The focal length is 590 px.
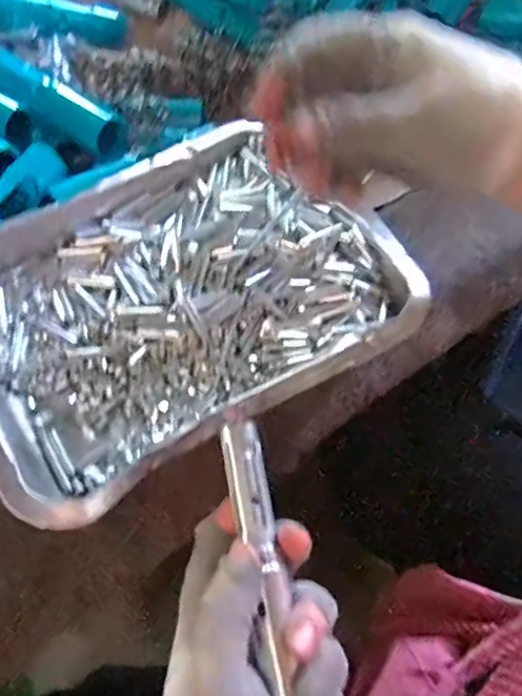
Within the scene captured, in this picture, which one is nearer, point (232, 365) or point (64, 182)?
point (232, 365)

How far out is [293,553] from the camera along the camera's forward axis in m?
0.258

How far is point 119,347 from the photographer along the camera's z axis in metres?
0.332

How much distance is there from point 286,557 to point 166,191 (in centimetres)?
23.5

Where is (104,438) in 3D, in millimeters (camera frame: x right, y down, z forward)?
(-83, 48, 308)

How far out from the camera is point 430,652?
0.437m

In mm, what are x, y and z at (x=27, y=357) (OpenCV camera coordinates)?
(-130, 6, 324)

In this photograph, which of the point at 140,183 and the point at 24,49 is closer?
the point at 140,183

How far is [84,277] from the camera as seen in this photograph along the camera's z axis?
1.127 feet

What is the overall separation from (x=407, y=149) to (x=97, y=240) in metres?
0.185

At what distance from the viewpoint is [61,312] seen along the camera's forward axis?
337 millimetres

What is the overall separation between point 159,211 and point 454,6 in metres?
0.331

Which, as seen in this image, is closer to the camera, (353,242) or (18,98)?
(353,242)

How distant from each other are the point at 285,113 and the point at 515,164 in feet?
0.348

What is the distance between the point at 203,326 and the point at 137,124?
0.615ft

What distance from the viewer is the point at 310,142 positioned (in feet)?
0.875

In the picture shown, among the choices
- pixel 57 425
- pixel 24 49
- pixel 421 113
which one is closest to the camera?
pixel 421 113

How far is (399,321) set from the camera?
0.333 m

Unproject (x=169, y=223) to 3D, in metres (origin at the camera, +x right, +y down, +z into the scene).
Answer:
(-0.056, -0.076, 0.364)

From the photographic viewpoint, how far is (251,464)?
26.7 cm

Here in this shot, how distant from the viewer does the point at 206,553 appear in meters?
0.273

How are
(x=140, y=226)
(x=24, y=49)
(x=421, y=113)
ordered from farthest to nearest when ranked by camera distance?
1. (x=24, y=49)
2. (x=140, y=226)
3. (x=421, y=113)

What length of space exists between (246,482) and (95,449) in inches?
3.55
